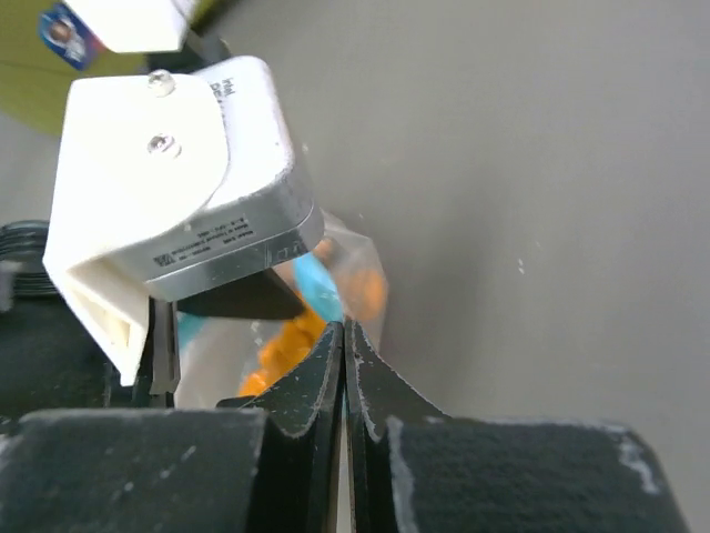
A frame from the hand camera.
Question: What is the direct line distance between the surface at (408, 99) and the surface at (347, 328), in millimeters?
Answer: 232 millimeters

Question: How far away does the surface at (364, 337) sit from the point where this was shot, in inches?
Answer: 5.1 inches

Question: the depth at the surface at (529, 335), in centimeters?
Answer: 24.3 centimeters

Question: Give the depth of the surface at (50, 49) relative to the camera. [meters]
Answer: 0.326 meters

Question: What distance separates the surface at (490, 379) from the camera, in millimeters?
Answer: 242 millimeters

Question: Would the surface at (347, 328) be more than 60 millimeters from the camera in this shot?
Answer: Yes

